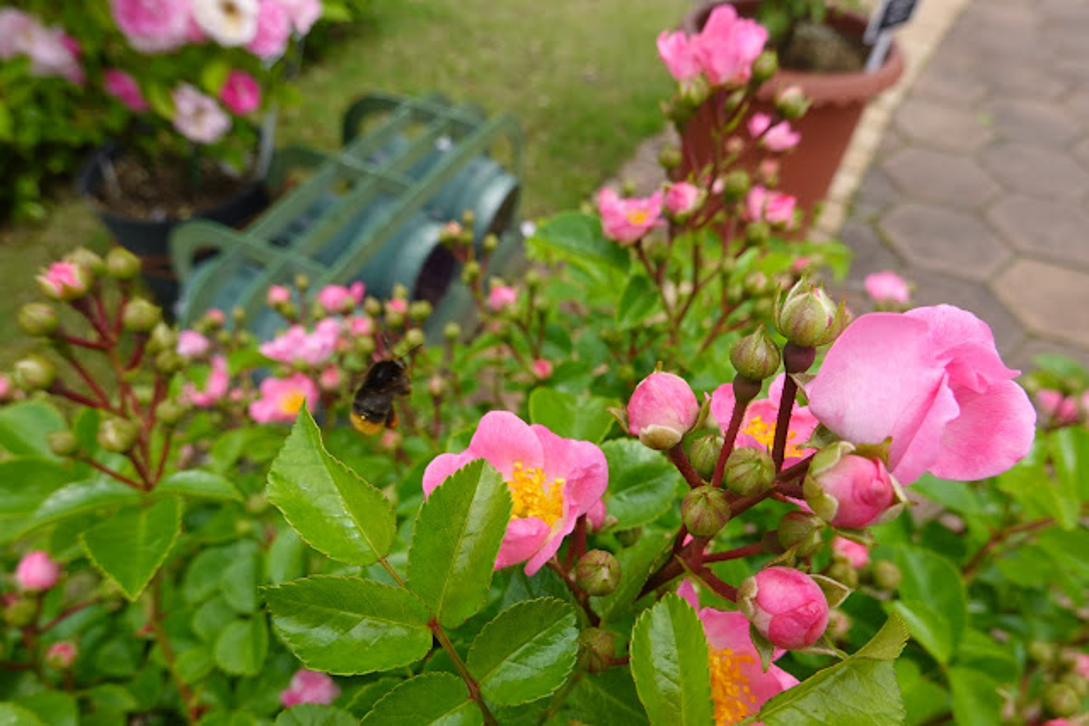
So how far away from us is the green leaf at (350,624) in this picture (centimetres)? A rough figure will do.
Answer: 22 centimetres
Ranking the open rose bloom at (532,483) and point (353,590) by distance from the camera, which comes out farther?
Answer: The open rose bloom at (532,483)
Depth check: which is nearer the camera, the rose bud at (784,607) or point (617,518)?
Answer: The rose bud at (784,607)
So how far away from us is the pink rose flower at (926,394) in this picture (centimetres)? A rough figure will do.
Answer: 20 centimetres
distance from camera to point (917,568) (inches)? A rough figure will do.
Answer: 14 inches
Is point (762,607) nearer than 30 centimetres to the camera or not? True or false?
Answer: True
